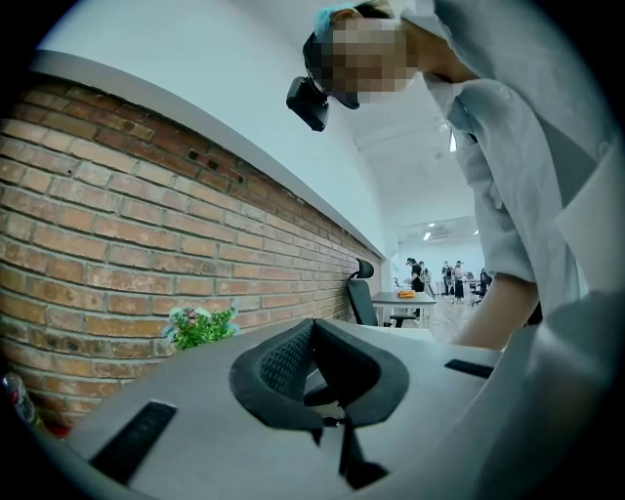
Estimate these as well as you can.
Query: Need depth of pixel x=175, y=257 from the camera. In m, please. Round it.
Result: around 0.33 metres
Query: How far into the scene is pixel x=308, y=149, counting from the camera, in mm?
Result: around 711 millimetres
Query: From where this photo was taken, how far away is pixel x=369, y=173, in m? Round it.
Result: around 2.33 metres
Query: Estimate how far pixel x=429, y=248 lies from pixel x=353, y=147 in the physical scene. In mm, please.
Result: around 4510 millimetres
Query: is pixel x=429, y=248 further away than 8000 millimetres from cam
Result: no
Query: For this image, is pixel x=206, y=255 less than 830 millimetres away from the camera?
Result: yes
